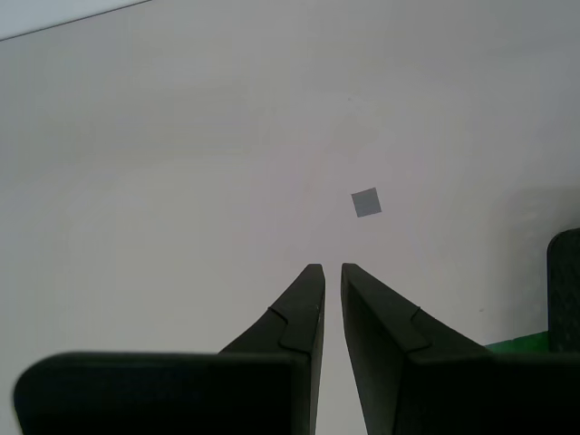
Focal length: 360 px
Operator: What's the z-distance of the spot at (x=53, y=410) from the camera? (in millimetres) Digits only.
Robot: 36
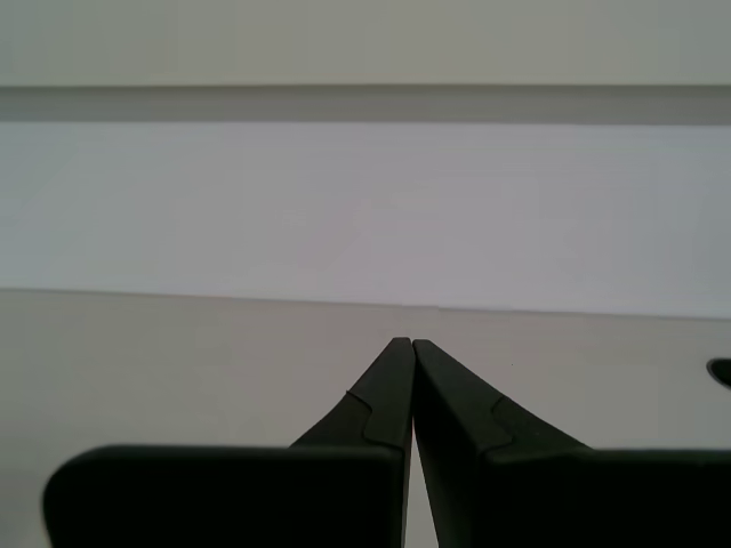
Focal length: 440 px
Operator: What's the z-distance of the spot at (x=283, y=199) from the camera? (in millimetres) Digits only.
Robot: 560
